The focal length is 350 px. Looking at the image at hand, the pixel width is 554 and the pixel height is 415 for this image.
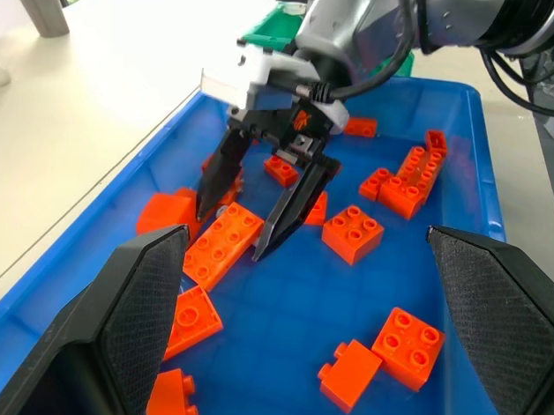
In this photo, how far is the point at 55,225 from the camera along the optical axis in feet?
0.935

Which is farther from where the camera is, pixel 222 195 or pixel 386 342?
pixel 222 195

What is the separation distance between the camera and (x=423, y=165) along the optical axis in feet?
0.935

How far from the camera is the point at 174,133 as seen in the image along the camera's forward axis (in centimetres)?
25.8

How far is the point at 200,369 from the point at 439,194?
21.2cm

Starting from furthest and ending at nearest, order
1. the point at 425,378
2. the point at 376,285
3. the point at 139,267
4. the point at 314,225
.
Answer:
the point at 314,225 > the point at 376,285 > the point at 425,378 > the point at 139,267

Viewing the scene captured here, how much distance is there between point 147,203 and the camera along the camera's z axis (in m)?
0.239

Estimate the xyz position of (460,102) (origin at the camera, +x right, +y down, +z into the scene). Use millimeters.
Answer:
(150, -86, 281)

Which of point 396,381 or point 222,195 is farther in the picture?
point 222,195

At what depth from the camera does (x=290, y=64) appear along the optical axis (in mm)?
176

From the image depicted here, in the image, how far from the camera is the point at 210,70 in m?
0.172

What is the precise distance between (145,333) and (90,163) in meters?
0.320

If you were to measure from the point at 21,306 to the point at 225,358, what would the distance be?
105mm

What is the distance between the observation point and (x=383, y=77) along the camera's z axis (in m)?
0.172

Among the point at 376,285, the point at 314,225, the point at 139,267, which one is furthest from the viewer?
the point at 314,225

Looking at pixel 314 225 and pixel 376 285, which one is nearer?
pixel 376 285

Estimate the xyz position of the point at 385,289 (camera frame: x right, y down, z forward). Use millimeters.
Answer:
(70, 53, 221)

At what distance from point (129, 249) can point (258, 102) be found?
12.0 cm

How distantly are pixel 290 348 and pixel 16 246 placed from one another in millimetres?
231

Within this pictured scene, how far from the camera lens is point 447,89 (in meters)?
0.293

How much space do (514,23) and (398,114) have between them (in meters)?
0.121

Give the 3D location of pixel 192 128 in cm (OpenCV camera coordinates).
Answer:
(-6.8, -6.4, 28.1)

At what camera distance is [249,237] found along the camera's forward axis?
231 millimetres
